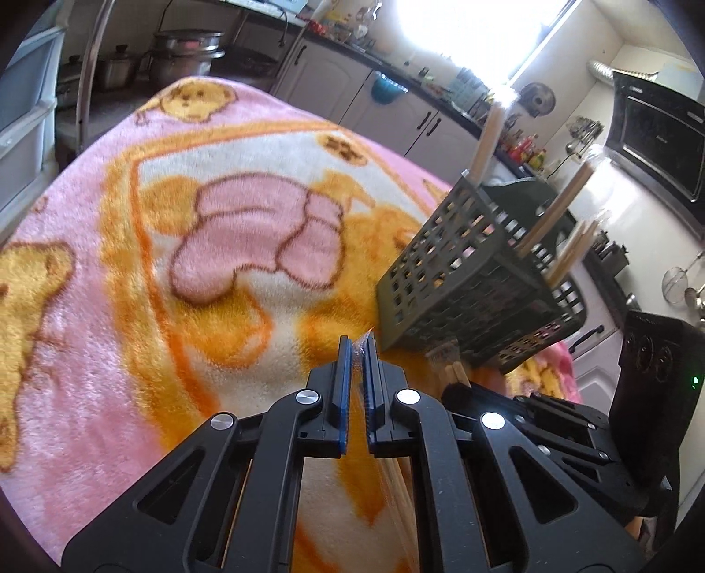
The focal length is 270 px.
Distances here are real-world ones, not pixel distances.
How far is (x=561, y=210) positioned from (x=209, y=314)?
237 millimetres

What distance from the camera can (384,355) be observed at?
0.628 feet

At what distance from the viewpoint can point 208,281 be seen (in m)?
0.15

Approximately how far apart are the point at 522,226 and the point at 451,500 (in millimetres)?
221

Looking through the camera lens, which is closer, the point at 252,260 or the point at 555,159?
the point at 252,260

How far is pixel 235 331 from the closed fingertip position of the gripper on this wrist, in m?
0.07

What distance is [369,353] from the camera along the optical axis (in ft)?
0.34

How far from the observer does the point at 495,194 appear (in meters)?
0.18

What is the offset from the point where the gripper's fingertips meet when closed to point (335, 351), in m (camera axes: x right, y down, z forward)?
(-0.010, 0.010, 0.042)

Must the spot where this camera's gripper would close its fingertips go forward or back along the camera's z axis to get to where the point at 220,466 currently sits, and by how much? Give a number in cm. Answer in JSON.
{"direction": "back", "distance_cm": 8.1}

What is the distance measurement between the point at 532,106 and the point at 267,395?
7.570 feet

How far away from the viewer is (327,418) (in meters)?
0.08

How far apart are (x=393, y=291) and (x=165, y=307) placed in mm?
161

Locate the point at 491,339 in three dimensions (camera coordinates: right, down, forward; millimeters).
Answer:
(117, 49, 203)

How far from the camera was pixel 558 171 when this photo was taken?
1.37 meters

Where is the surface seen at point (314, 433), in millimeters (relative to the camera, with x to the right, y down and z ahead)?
(-11, 44, 70)

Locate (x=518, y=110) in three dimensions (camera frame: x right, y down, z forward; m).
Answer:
(1.232, -1.256, 1.426)

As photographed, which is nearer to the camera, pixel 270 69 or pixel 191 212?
pixel 191 212

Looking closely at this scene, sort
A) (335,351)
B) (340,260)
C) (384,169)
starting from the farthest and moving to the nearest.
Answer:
1. (384,169)
2. (340,260)
3. (335,351)

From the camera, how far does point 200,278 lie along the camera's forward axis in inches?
5.98

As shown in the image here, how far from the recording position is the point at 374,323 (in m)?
0.21

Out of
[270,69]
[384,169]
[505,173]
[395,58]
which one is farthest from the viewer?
[395,58]

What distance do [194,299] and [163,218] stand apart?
0.242 feet

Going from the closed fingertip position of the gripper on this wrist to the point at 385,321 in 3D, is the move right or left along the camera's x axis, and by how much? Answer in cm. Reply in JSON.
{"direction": "right", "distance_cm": 2.6}

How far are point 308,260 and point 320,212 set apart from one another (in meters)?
0.07

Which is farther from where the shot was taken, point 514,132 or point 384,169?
point 514,132

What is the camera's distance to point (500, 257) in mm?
131
